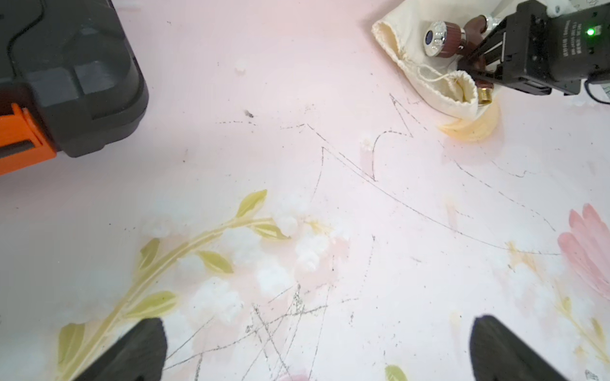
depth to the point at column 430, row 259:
30 cm
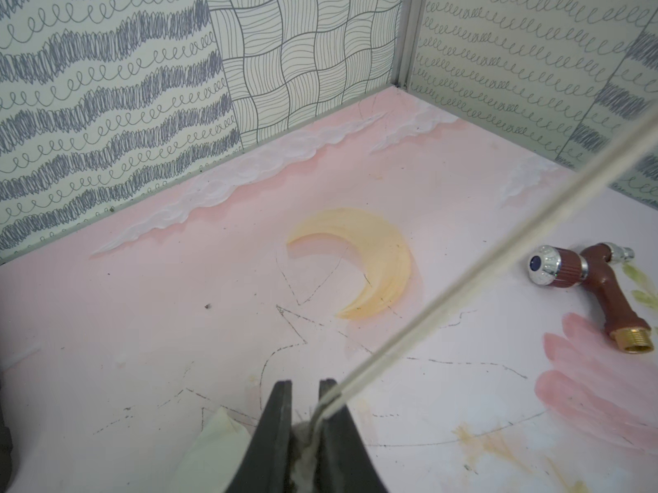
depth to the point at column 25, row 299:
30 cm
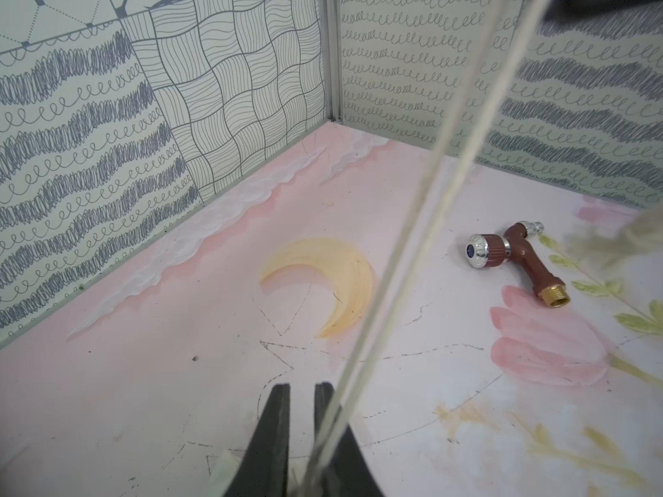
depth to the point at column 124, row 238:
43 cm
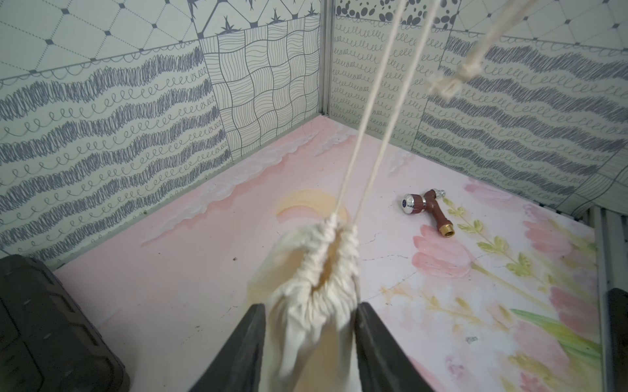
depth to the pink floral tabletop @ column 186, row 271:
38 cm
